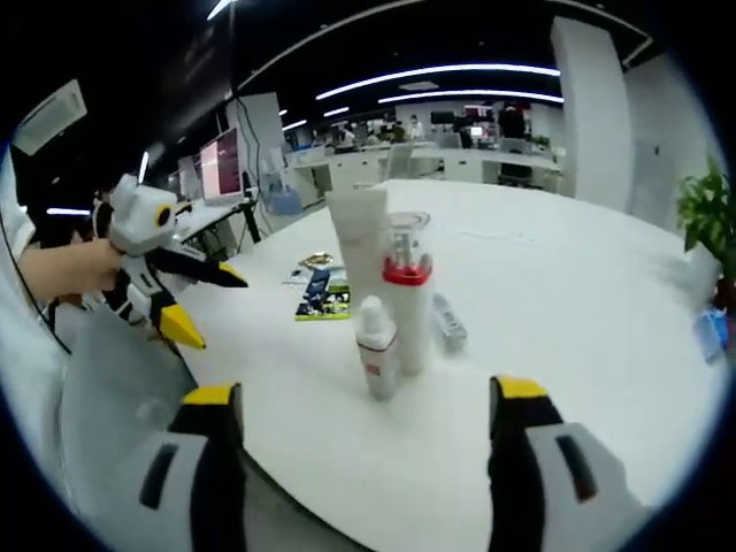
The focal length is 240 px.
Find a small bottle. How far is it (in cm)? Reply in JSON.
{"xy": [376, 328], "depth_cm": 17.8}
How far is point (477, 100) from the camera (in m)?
3.985
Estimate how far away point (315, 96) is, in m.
4.401
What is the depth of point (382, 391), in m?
0.217
